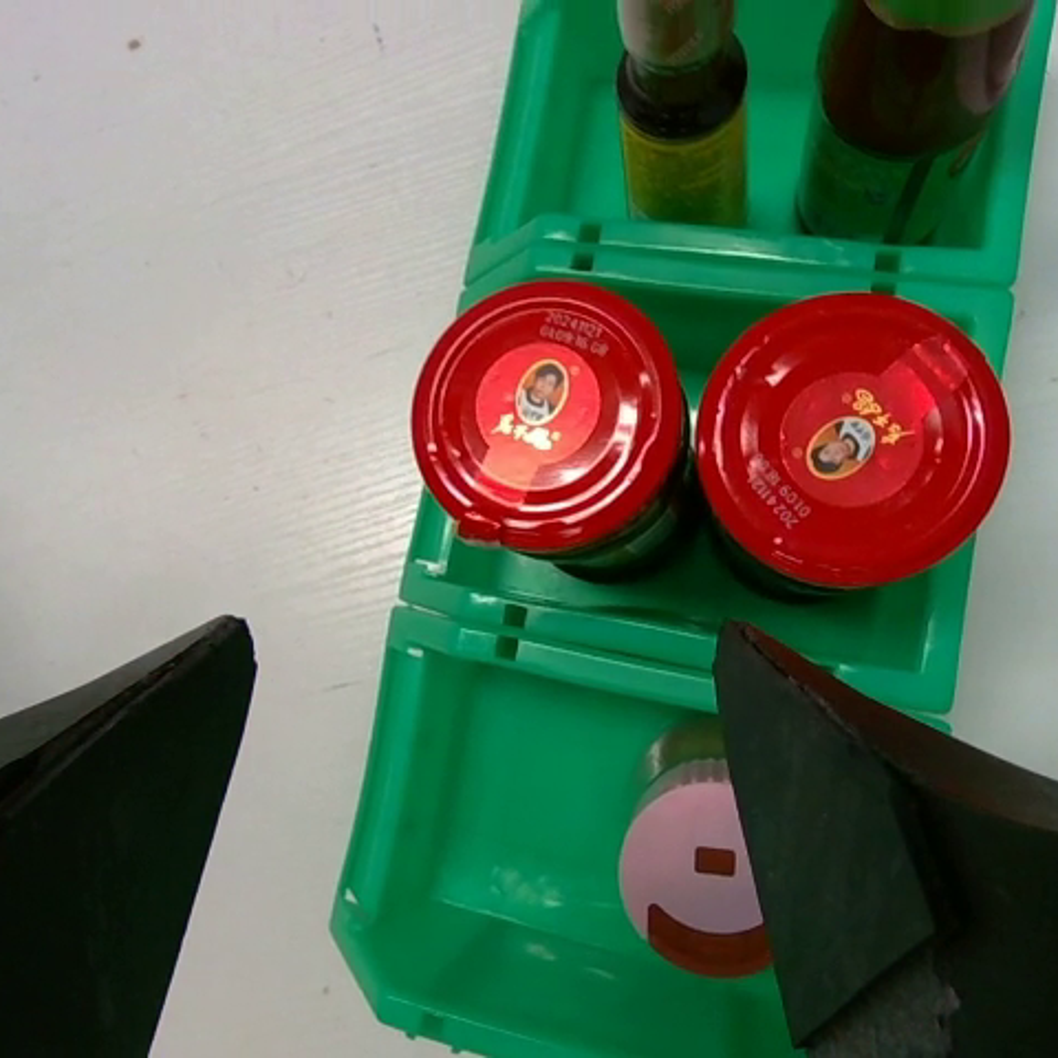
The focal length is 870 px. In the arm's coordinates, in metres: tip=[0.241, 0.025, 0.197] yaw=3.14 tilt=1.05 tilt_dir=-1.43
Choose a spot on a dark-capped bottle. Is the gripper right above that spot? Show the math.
Dark-capped bottle: pixel (682, 76)
Spot straight below the gripper: (585, 653)
Error right in the picture ≈ 0.034 m
Error up in the picture ≈ 0.148 m
Picture right, in the arm's axes = (cos(yaw), sin(yaw)) = (cos(3.14), sin(3.14)) = (-1.000, 0.002)
Picture up, in the arm's axes = (-sin(yaw), cos(yaw)) = (-0.002, -1.000)
Move = error right × picture right + error up × picture up = 0.034 × (-1.000, 0.002) + 0.148 × (-0.002, -1.000) = (-0.034, -0.148) m
Goal = tip + move = (0.241, 0.025) + (-0.034, -0.148) = (0.207, -0.123) m
Length of the move = √((-0.034)² + (-0.148)²) = 0.152 m
Lined up (within 0.02 m)? 0.152 ≥ 0.02, so no
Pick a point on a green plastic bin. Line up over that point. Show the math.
Green plastic bin: pixel (554, 175)
Spot straight below the gripper: (585, 653)
Error right in the picture ≈ -0.019 m
Error up in the picture ≈ 0.186 m
Picture right, in the arm's axes = (cos(yaw), sin(yaw)) = (cos(3.14), sin(3.14)) = (-1.000, 0.002)
Picture up, in the arm's axes = (-sin(yaw), cos(yaw)) = (-0.002, -1.000)
Move = error right × picture right + error up × picture up = -0.019 × (-1.000, 0.002) + 0.186 × (-0.002, -1.000) = (0.019, -0.186) m
Goal = tip + move = (0.241, 0.025) + (0.019, -0.186) = (0.260, -0.161) m
Length of the move = √(0.019² + (-0.186)²) = 0.187 m
Lined up before the move (within 0.02 m)? 0.187 ≥ 0.02, so no
